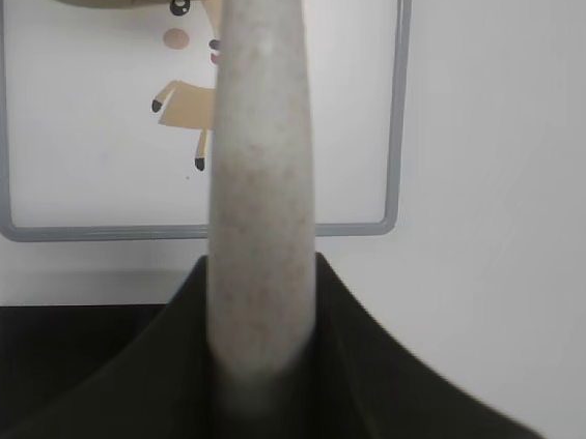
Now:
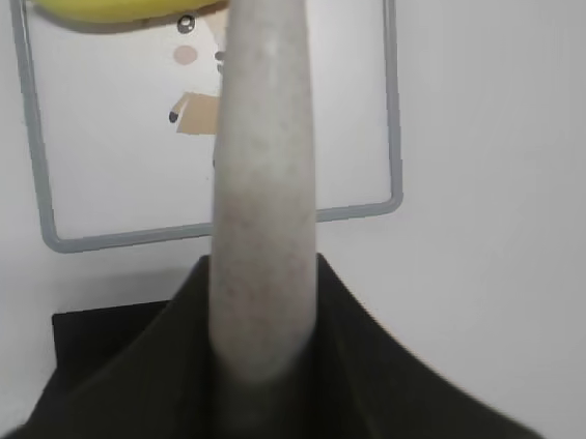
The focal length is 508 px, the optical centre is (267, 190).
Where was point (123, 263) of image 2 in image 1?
[84, 259]
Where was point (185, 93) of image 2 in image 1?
[172, 81]
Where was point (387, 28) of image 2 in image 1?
[398, 37]
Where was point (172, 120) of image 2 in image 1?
[155, 109]
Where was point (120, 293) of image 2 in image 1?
[77, 291]
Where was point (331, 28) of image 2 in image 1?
[338, 29]
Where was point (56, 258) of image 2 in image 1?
[9, 246]
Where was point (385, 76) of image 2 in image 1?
[390, 88]
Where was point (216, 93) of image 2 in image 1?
[207, 85]
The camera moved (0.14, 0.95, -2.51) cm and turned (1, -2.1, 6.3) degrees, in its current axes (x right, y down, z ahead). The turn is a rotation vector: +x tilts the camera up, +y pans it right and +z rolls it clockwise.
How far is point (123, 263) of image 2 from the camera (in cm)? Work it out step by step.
Same point in image 1: (84, 259)
Lens distortion: small
Corrected for the turn = (84, 259) rotated by (-1, 2.1, -6.3) degrees = (113, 286)
Shift in y = 286 − 263 = 23 px
Pixels from centre = 286 − 190 = 96 px
Depth = (focal length × move down − pixels from centre × move ahead) ÷ shift = (508 × 0.95 − 96 × (-2.51)) ÷ 23 = (482.6 − (-240.96)) ÷ 23 = 723.56 ÷ 23 = 31.5 cm
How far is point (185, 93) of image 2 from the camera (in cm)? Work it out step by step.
Same point in image 1: (172, 81)
Lens distortion: small
Corrected for the turn = (172, 81) rotated by (-1, 2.1, -6.3) degrees = (181, 101)
Shift in y = 101 − 93 = 8 px, too small to triangulate
Depth ≈ 30.2 cm
